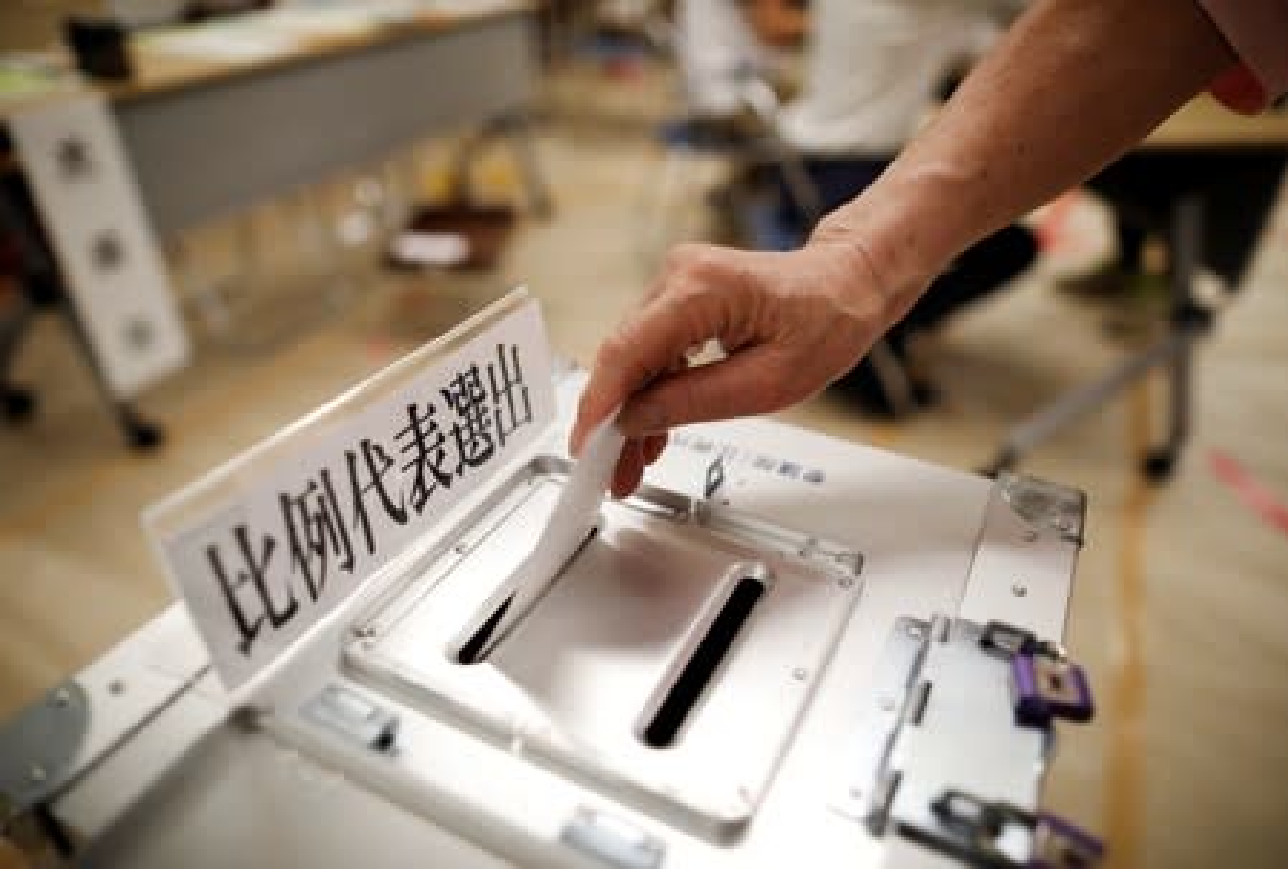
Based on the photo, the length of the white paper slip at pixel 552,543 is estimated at 14.5cm.
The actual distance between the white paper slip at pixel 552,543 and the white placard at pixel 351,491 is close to 10.8cm.
